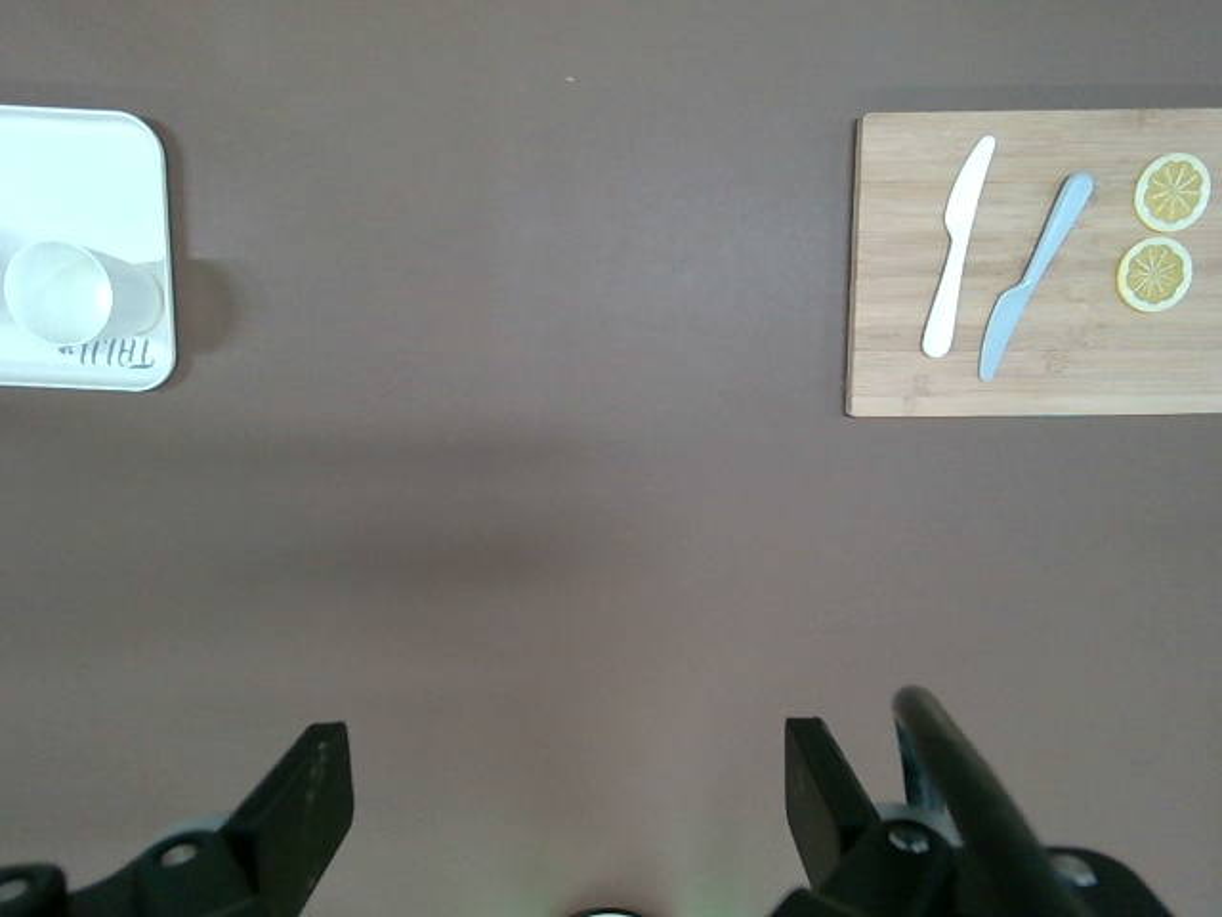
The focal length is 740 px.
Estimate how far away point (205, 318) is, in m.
0.61
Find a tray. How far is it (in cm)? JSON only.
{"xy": [83, 172], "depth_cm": 58.5}
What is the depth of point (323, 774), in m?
0.14
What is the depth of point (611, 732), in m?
0.67
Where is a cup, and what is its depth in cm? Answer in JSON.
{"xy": [69, 295], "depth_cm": 59.1}
